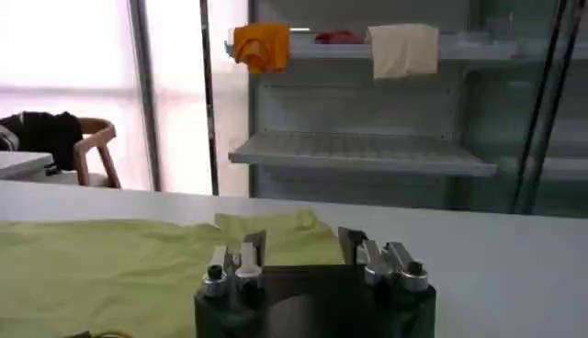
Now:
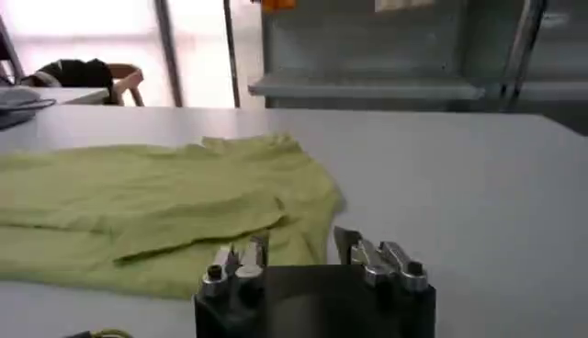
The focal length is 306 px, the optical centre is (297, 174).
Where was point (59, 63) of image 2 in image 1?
[21, 116]
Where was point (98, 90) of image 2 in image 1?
[41, 156]
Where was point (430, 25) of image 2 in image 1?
[428, 93]
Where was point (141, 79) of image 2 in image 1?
[113, 136]
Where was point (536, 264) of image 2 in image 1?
out of view
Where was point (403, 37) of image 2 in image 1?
[400, 104]
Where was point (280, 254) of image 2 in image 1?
out of view
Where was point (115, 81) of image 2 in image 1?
[85, 136]
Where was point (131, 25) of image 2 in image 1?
[110, 79]
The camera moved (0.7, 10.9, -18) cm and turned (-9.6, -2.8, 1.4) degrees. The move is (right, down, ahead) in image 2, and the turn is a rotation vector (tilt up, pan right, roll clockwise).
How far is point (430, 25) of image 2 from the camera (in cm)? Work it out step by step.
Match in image 1: (428, 93)
Lens distortion: small
Corrected for the turn = (428, 93) rotated by (9.6, 2.8, -1.4) degrees = (452, 29)
Disparity in x = 452 - 430 = 22 px
Pixels from centre = 452 - 297 = 155 px
Depth = (focal length * move right - pixels from centre * move ahead) / disparity = (306 * 0.7 - 155 * (-18)) / 22 = (214.2 - (-2790)) / 22 = 3004.2 / 22 = 136.6 cm
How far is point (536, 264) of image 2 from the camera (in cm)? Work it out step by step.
Match in image 1: out of view, so can't triangulate
Depth ~ 25.8 cm
